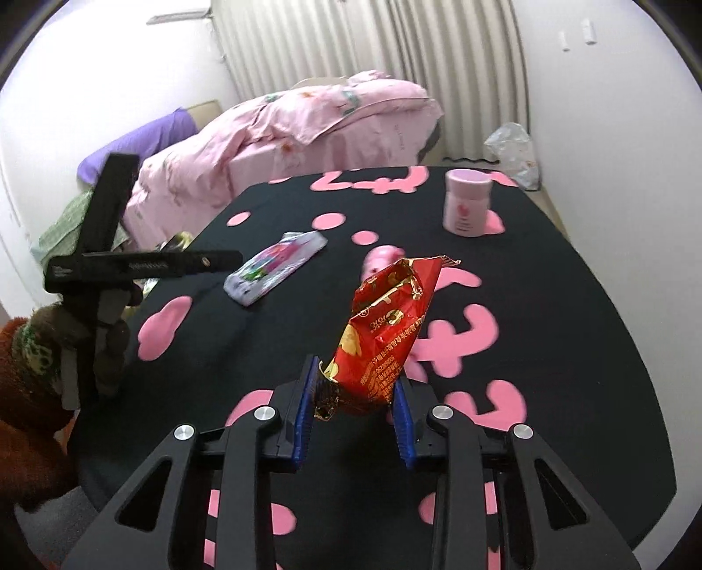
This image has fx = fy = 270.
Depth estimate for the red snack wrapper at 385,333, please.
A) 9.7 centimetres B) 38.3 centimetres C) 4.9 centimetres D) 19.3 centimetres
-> A
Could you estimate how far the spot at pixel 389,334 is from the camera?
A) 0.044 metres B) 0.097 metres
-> B
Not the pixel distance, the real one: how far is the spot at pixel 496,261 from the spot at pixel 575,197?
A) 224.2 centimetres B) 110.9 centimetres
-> B
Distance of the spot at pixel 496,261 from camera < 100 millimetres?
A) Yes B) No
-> B
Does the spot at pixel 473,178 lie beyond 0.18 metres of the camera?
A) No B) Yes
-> B
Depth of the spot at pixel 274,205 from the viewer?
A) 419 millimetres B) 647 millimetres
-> A
